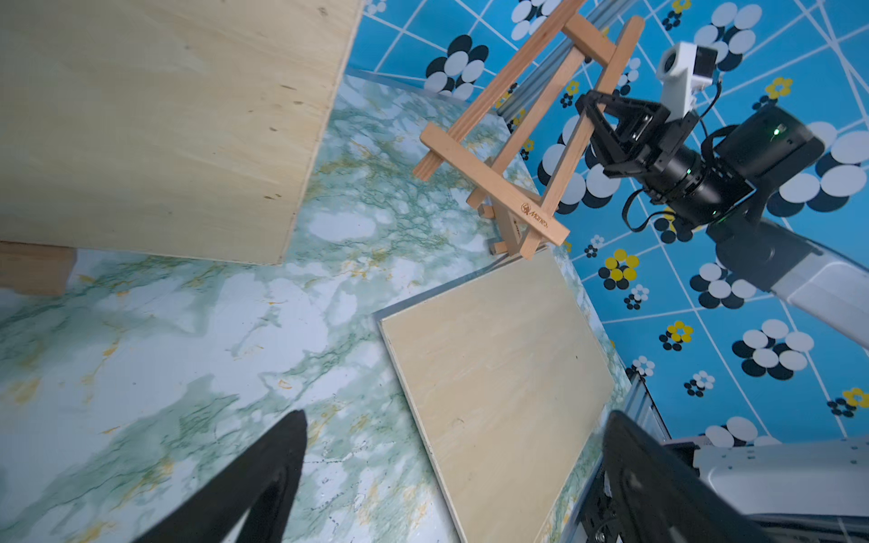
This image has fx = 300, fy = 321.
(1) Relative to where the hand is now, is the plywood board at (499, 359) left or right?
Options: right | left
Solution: right
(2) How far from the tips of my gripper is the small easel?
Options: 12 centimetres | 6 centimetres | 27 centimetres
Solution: 27 centimetres
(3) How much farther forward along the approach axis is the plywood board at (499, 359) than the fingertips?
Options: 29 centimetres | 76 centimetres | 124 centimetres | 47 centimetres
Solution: 29 centimetres
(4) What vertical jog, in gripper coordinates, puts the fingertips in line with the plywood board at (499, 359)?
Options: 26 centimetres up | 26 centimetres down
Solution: 26 centimetres down
